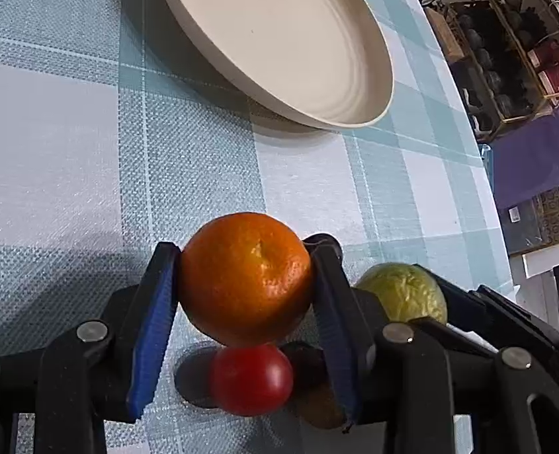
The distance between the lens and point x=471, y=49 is 1690 millimeters.
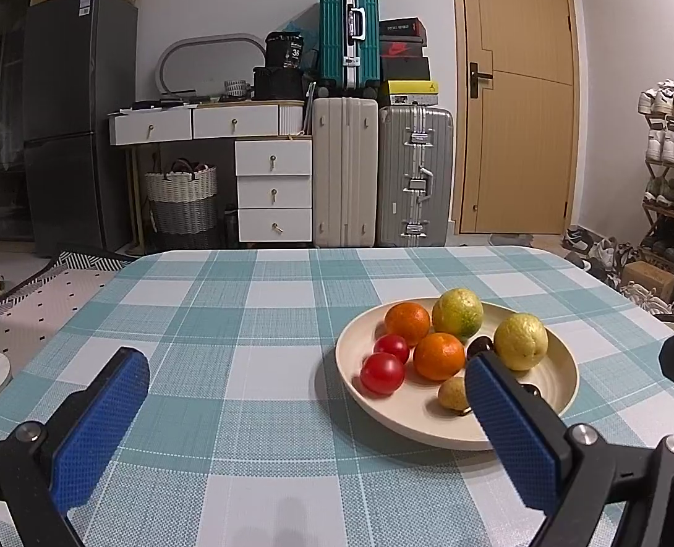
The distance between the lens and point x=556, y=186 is 2464 millimeters.
